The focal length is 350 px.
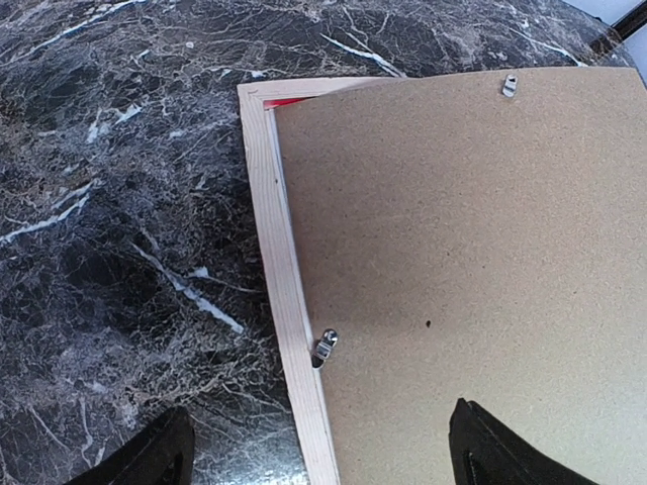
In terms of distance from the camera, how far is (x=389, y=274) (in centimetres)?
18.6

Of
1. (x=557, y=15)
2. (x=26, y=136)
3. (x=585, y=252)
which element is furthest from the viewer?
(x=557, y=15)

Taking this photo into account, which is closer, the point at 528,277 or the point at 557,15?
the point at 528,277

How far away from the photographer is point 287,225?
0.661 feet

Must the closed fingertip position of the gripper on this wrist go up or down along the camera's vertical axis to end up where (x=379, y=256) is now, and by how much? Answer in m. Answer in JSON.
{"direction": "up", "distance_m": 0.047}

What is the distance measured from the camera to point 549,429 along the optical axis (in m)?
0.151

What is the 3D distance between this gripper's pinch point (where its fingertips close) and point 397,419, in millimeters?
103

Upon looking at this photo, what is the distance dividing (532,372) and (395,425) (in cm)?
8.3

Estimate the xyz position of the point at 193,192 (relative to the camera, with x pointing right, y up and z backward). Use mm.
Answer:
(-75, 31, -204)

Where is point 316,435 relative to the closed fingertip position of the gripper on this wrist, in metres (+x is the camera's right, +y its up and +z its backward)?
(-0.001, -0.059, -0.091)

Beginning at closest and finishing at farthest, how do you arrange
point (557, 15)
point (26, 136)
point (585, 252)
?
point (585, 252) → point (26, 136) → point (557, 15)

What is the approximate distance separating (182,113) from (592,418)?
333 mm

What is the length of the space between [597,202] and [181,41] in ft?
1.023

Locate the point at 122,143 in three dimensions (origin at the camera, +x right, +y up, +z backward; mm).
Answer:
(-128, 66, -200)

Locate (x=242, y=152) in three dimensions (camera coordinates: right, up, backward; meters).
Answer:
(-0.047, 0.059, -0.214)

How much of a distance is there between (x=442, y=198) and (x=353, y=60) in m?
0.140

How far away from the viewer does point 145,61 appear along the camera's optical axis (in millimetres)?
214

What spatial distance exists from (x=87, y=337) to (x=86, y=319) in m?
0.011

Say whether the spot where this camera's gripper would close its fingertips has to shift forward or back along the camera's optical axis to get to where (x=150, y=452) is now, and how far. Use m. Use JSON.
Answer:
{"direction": "back", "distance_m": 0.026}

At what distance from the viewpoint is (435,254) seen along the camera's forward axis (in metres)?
0.182

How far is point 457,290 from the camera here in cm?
17.6

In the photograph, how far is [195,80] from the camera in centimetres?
21.8

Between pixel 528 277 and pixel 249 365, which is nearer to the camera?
pixel 528 277

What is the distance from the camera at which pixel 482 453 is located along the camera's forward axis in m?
0.070

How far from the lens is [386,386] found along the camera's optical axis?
0.585 ft

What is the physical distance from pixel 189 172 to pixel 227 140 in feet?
0.106
